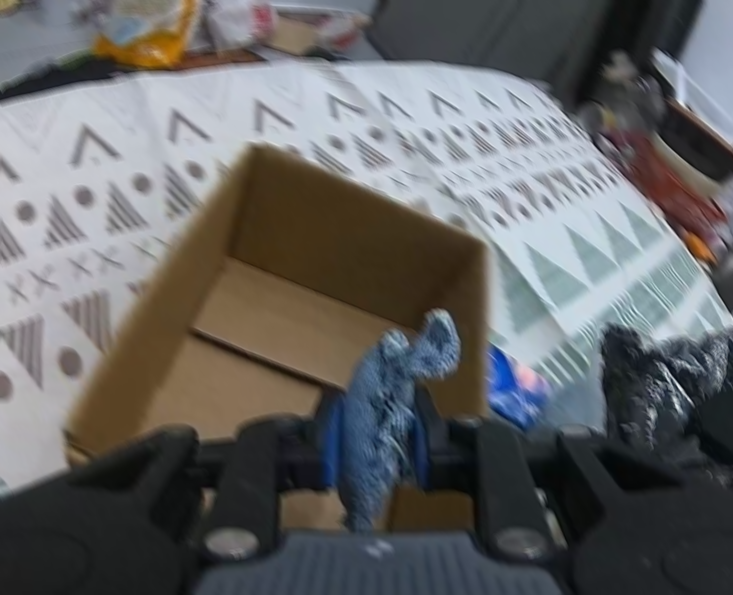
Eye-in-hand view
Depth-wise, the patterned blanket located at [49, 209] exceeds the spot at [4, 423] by 8 cm.
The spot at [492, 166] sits 52 cm from the camera.
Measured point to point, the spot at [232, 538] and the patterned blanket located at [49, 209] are 31 cm apart.
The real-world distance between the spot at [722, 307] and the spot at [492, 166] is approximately 41 cm.
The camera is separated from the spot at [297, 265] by 31 cm.
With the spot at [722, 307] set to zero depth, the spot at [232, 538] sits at -52 cm.
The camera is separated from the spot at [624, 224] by 57 cm.
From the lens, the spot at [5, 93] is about 72 cm away.
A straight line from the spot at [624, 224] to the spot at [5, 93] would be 109 cm long.
